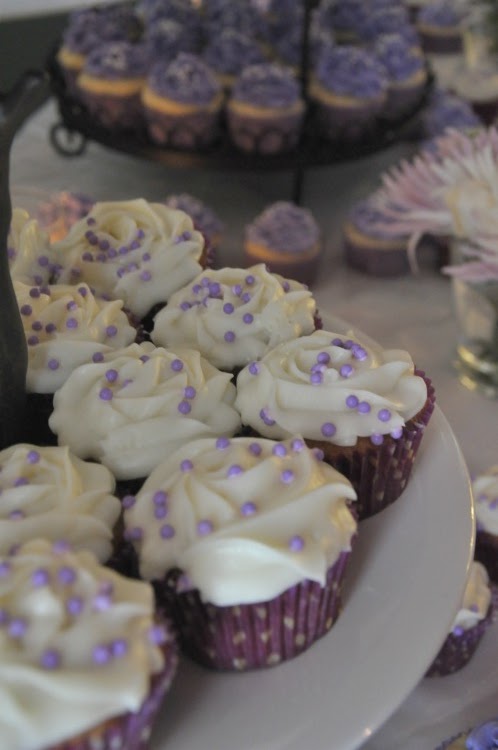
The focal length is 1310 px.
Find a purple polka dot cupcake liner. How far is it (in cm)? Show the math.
Location: (254, 622)
Edges: (178, 632), (340, 610)
Size in the image = √((340 - 178)² + (632 - 610)²) = 163 px
Actual size ≈ 5.1 cm
Depth = focal length · actual size / size in the image = 1310 · 5.1 / 163 = 41.0 cm
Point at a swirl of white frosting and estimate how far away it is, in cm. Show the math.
Location: (241, 518)
Edges: (125, 522), (351, 514)
Size in the image = √((351 - 125)² + (522 - 514)²) = 226 px
Actual size ≈ 7.0 cm
Depth = focal length · actual size / size in the image = 1310 · 7.0 / 226 = 40.6 cm
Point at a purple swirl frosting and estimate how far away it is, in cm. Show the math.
Location: (284, 228)
Edges: (246, 227), (319, 229)
Size in the image = √((319 - 246)² + (229 - 227)²) = 73 px
Actual size ≈ 4.4 cm
Depth = focal length · actual size / size in the image = 1310 · 4.4 / 73 = 79.0 cm
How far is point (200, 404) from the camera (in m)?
0.462
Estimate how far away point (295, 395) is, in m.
0.459
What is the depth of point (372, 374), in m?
0.463
